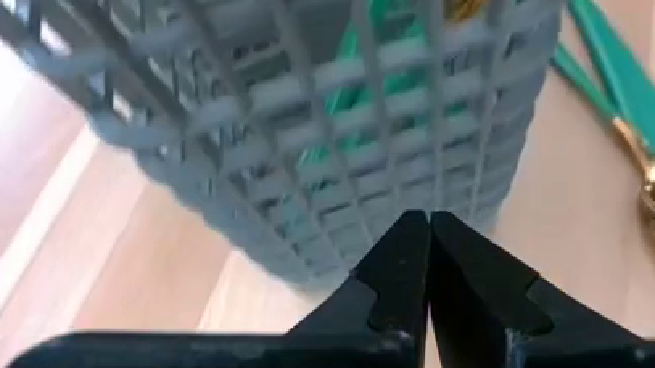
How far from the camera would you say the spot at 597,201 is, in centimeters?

Approximately 18.4 centimeters.

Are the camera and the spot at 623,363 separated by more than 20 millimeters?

yes

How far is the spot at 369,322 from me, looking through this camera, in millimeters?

Roughly 62 millimeters.

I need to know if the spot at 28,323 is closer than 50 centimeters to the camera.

yes

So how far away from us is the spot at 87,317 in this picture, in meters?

Somewhere near 0.205 meters.

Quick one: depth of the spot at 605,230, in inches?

Depth: 7.1 inches.

